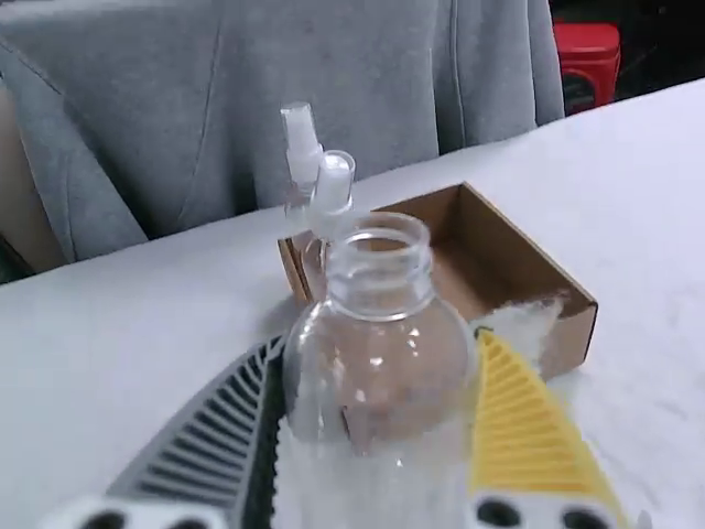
What's the distance from my viewpoint to pixel column 662, row 149? [cm] Tell me briefly.
=> I'd say 50.5 centimeters.
What distance separates pixel column 427, row 171 from the camera? [cm] Tell me briefly.
=> Close to 51.9 centimeters.
Are the camera and pixel column 144, row 428 separated by more than 10 centimeters?
=> Yes
Depth estimate for pixel column 420, row 101, please. [cm] Tell me briefly.
=> About 49.1 centimeters from the camera.
does pixel column 463, row 73 sit closer to the lens than pixel column 145, row 430 does
=> No
Tell me the distance from the viewpoint to pixel column 416, row 211. [cm] Tell me briefly.
=> Looks like 41.3 centimeters.
Estimate the true distance between pixel column 420, row 101 and pixel column 145, row 430. [cm] Tell me briefly.
=> Estimated: 37.4 centimeters.
